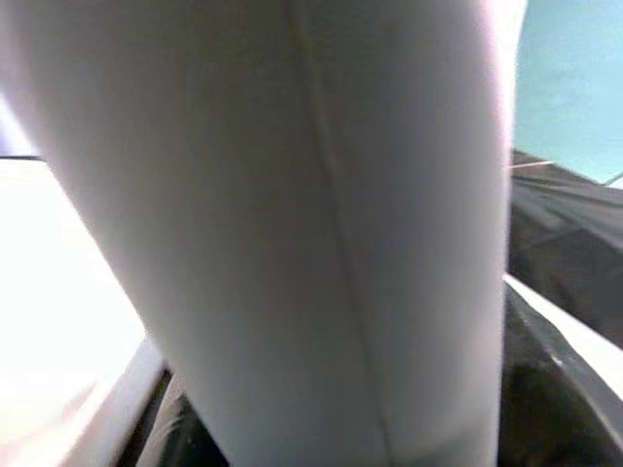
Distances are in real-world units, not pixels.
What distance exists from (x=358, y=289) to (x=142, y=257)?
2.9cm

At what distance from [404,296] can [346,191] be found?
17 millimetres

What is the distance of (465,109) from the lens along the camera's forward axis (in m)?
0.048

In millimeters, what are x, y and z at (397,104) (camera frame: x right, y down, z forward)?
(10, -14, 44)

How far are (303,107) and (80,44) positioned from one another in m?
0.025

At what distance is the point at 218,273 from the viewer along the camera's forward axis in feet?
0.167

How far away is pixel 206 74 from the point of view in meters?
0.042

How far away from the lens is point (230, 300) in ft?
0.171

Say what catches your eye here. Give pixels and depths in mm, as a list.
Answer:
- leg [292, 225]: 47 mm

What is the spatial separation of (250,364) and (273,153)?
0.031m

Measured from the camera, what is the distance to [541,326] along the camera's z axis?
0.064 meters

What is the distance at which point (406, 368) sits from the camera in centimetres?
5.7

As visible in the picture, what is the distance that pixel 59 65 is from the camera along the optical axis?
4.5cm

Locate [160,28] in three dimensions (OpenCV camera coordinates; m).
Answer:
(-0.016, -0.021, 0.040)

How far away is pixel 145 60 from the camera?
0.138ft
